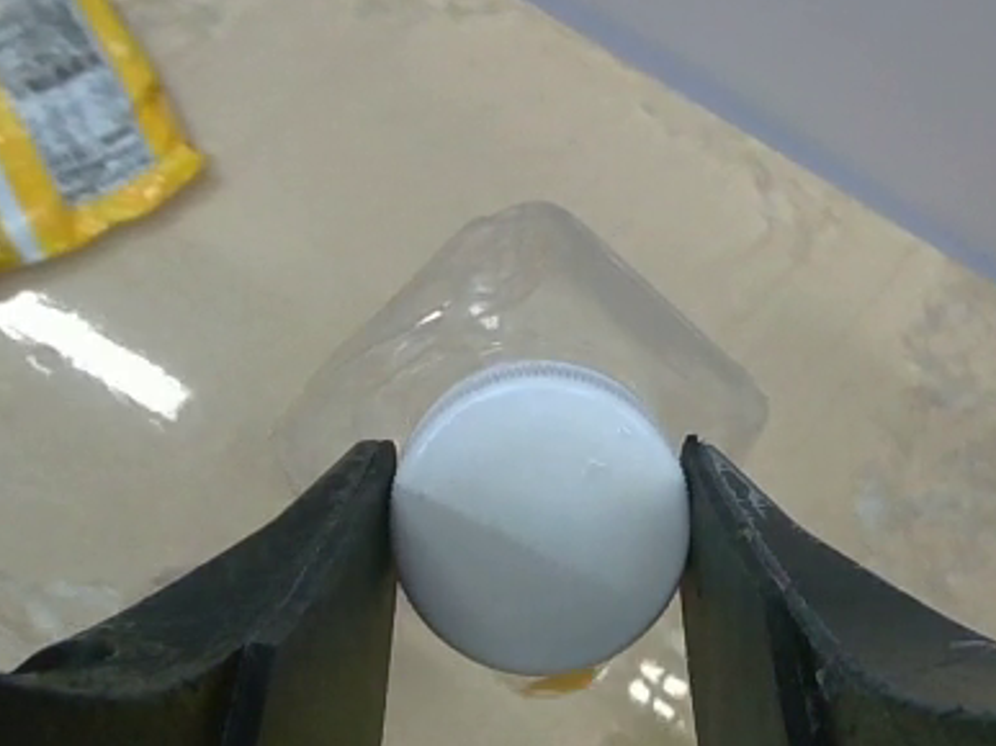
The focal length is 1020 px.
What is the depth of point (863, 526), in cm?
52.2
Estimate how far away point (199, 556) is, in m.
0.466
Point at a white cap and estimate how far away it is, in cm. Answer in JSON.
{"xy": [539, 487], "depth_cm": 13.2}
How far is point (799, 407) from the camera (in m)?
0.531
